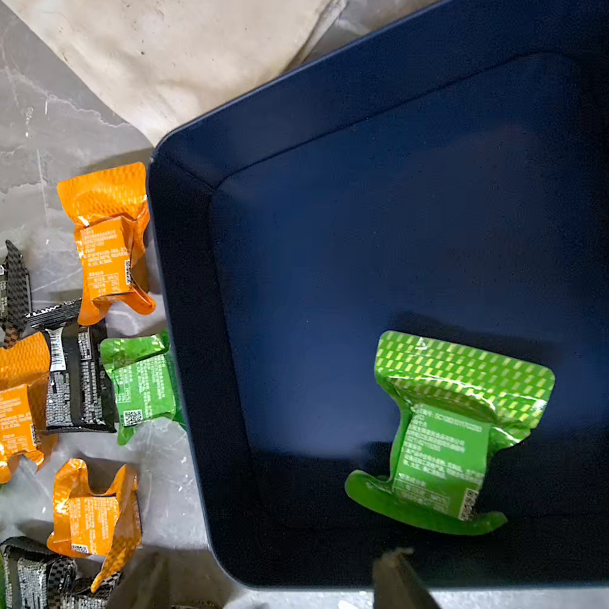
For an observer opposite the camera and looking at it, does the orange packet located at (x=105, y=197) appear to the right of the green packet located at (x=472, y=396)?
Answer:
Yes.
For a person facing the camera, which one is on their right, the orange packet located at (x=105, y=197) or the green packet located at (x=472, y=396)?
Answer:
The orange packet.
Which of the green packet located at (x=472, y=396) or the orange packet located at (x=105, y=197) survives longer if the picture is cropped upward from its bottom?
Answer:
The orange packet.
